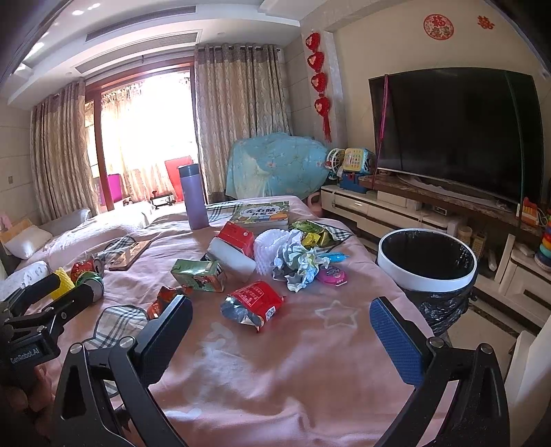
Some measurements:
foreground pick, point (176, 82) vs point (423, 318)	Point (423, 318)
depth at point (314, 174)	180 cm
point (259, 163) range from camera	193 cm
